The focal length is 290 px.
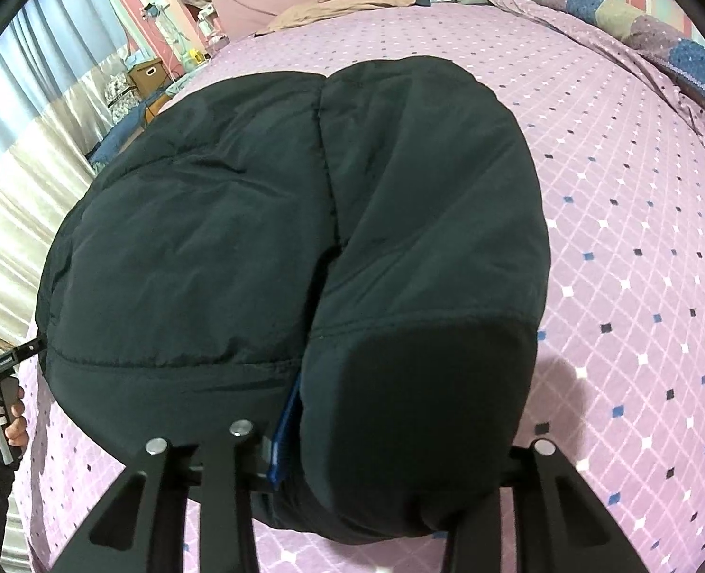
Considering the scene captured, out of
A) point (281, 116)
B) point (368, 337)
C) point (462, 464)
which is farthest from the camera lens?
point (281, 116)

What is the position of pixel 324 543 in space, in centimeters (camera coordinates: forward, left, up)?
(10.7, 1.4, -13.2)

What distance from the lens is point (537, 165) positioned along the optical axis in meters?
0.190

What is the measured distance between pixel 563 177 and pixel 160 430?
12.55 inches

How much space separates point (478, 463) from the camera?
61mm

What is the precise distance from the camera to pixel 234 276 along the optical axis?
0.134 m

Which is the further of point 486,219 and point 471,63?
point 471,63

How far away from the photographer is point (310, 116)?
6.34 inches

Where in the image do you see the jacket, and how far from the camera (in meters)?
[262, 213], 0.145 meters

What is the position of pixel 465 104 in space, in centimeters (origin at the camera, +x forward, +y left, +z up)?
(13.3, -6.4, 10.3)

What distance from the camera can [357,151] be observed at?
14.3 centimetres

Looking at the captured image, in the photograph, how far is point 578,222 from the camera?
15.8 cm

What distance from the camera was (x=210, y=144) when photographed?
0.593 ft

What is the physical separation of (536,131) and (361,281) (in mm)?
252

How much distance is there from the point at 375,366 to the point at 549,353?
110mm

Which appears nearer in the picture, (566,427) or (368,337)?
(368,337)

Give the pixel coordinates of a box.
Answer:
(146, 72)

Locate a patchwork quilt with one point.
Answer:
(671,37)

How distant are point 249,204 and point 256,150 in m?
0.043

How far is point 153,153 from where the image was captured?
0.616ft
